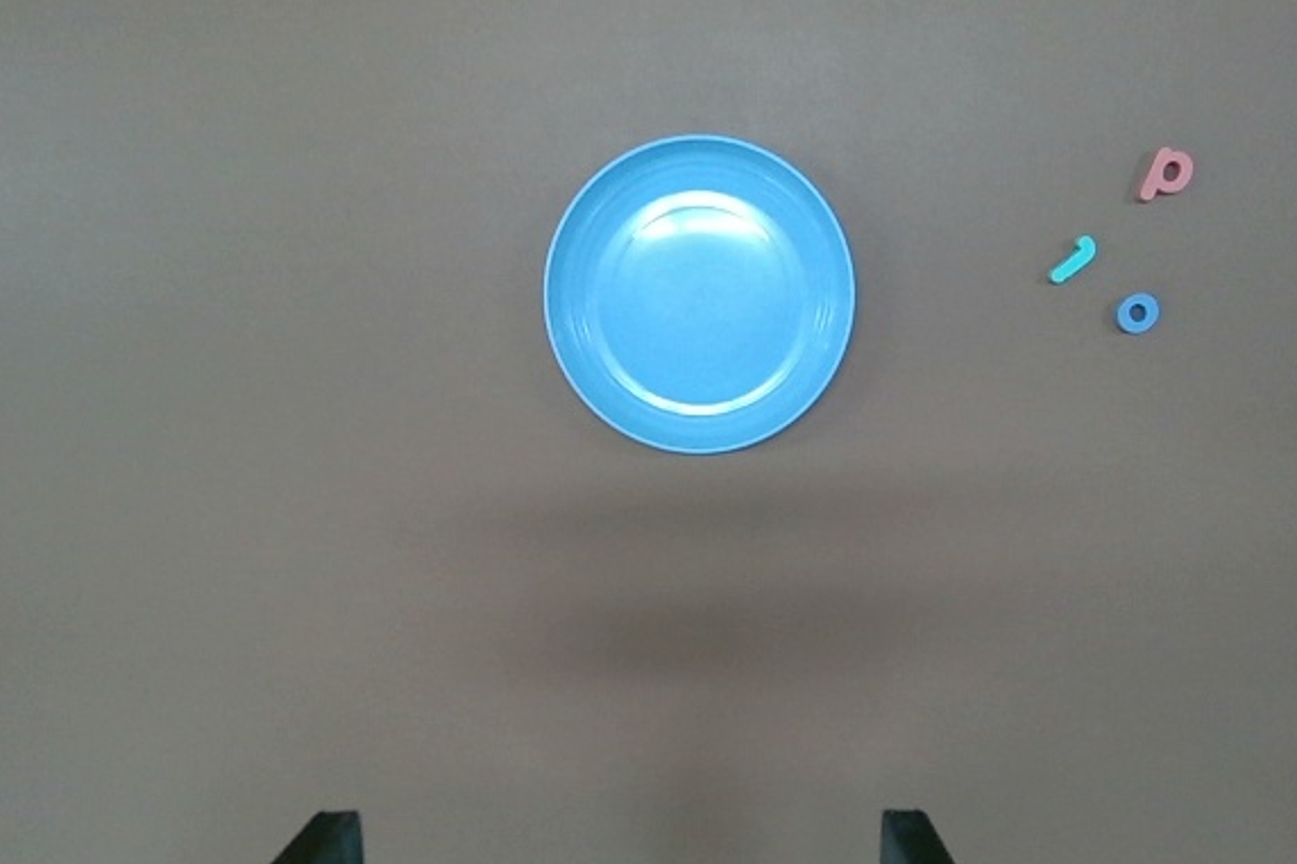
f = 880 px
(1) How far away does the blue plate sit from the point where this was shot in cm?
Solution: 57.1 cm
(2) How wide is the blue plate from the gripper's point of view in cm?
Solution: 19.7 cm
